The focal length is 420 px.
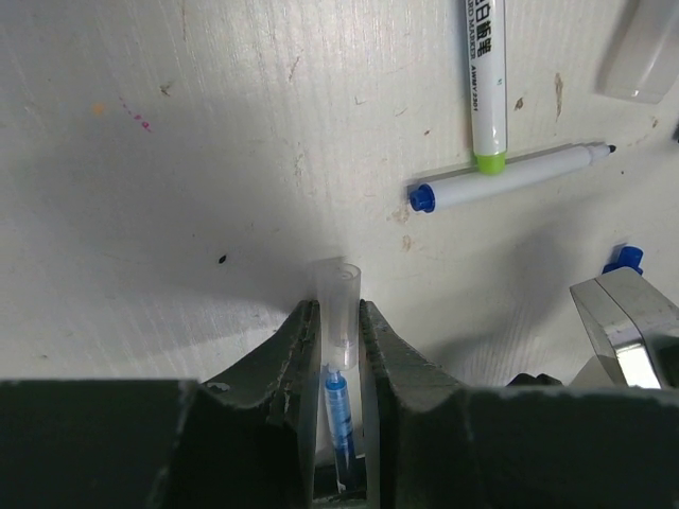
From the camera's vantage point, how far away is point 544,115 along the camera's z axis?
5.72 inches

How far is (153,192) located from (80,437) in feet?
0.30

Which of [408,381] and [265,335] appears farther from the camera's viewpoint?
[265,335]

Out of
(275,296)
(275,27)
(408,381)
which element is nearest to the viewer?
(408,381)

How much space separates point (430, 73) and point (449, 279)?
0.08 m

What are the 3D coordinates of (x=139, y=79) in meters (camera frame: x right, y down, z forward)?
(-0.048, -0.043, 0.098)

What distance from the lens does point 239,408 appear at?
4.2 cm

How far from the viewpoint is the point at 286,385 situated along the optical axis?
75mm

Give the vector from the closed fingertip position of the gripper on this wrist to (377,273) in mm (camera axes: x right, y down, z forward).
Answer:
(14, -13, 6)

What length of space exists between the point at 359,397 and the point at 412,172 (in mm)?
105

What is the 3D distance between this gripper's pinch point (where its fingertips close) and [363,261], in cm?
1.9

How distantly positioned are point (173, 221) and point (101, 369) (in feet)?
0.19

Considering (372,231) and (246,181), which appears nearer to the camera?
(246,181)

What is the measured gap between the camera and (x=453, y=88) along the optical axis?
0.420 ft

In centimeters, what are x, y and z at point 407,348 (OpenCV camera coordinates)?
(1.6, 2.1, 9.8)

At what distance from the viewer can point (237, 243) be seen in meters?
0.13

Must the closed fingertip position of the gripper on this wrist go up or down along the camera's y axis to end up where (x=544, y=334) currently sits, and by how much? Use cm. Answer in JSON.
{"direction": "down", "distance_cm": 2.2}

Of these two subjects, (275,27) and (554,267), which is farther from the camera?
(554,267)

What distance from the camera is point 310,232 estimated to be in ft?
0.45

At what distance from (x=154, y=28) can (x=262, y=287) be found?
8.0cm

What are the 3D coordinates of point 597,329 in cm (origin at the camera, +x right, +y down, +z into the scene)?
(9.0, 2.5, 14.4)

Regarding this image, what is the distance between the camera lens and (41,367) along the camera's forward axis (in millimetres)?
127

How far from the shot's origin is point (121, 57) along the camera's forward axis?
95mm

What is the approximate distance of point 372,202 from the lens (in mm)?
139

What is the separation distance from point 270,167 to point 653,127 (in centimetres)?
15.7

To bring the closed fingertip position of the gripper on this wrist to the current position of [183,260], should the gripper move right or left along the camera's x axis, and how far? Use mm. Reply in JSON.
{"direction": "left", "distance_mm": 48}

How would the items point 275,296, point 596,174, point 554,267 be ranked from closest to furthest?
point 275,296 < point 596,174 < point 554,267
